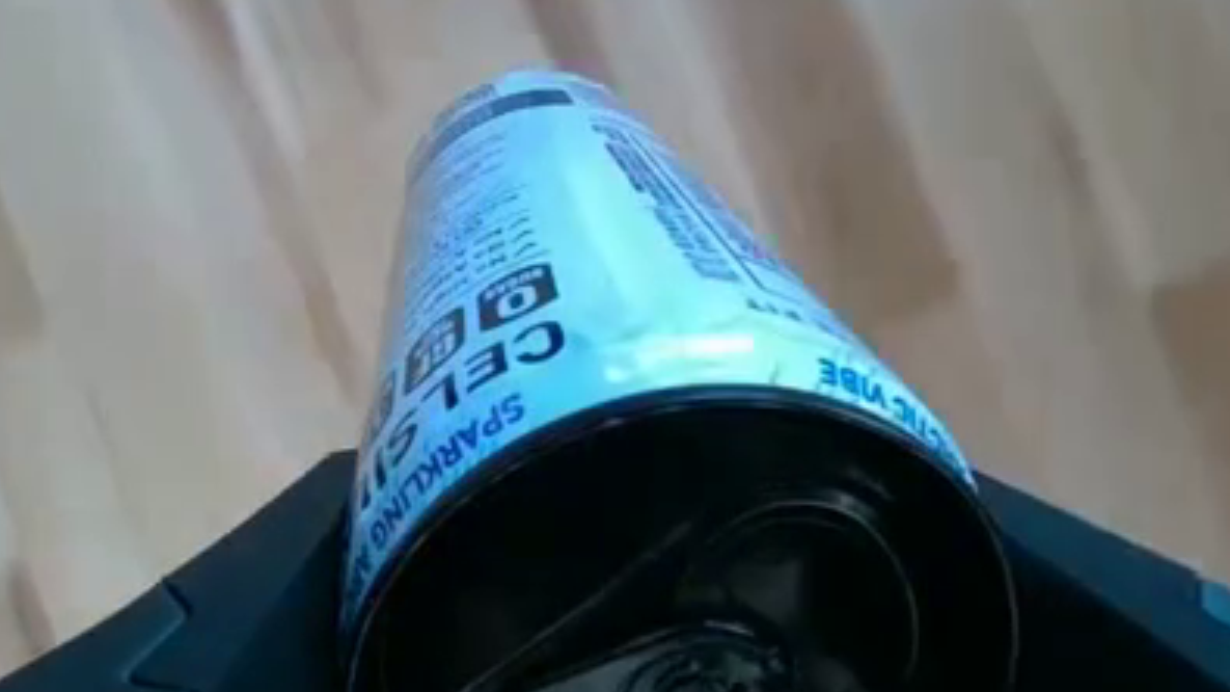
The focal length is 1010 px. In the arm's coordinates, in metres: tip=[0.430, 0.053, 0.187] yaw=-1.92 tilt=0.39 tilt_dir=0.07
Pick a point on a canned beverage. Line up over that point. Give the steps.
Canned beverage: at (674, 606)
Where the gripper would land: (671, 495)
Error right in the picture ≈ 0.002 m
Error up in the picture ≈ -0.003 m
Picture right, in the arm's axes = (cos(yaw), sin(yaw)) = (cos(-1.92), sin(-1.92)) = (-0.342, -0.940)
Picture up, in the arm's axes = (-sin(yaw), cos(yaw)) = (0.940, -0.342)
Move = error right · picture right + error up · picture up = 0.002 · (-0.342, -0.940) + (-0.003) · (0.940, -0.342) = (-0.004, -0.001) m
Goal = tip + move = (0.430, 0.053) + (-0.004, -0.001) = (0.426, 0.052) m
Distance to move = √((-0.004)² + (-0.001)²) = 0.004 m
Lined up already (within 0.02 m)? 0.004 < 0.02, so yes
